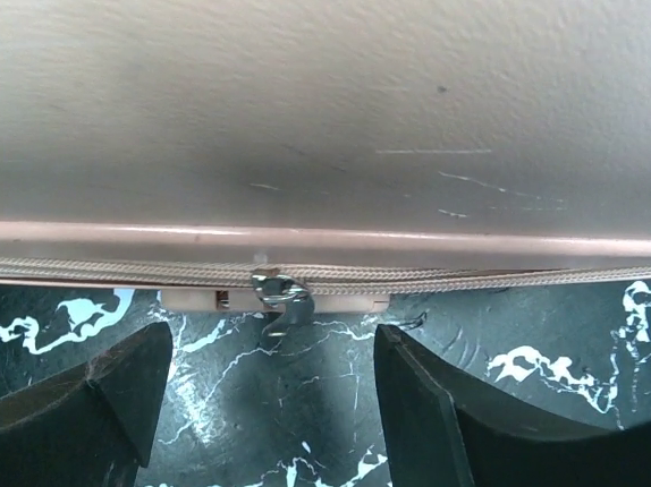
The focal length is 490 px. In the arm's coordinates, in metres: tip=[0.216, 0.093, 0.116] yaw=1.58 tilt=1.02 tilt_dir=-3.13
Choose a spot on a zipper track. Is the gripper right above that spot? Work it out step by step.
Zipper track: pixel (328, 280)
Where the gripper would land: (277, 340)
Offset right in the picture ~ 0.016 m
Offset up in the picture ~ 0.013 m
Picture right, in the arm's axes = (cos(yaw), sin(yaw)) = (cos(1.58), sin(1.58)) = (-0.009, 1.000)
Picture up, in the arm's axes = (-sin(yaw), cos(yaw)) = (-1.000, -0.009)
Move = offset right * picture right + offset up * picture up = 0.016 * (-0.009, 1.000) + 0.013 * (-1.000, -0.009) = (-0.013, 0.016) m
Target = tip + move = (0.216, 0.093) + (-0.013, 0.016) = (0.203, 0.109) m
Length of the move = sqrt((-0.013)**2 + 0.016**2) = 0.021 m
Lined up (within 0.02 m)? 0.021 >= 0.02, so no
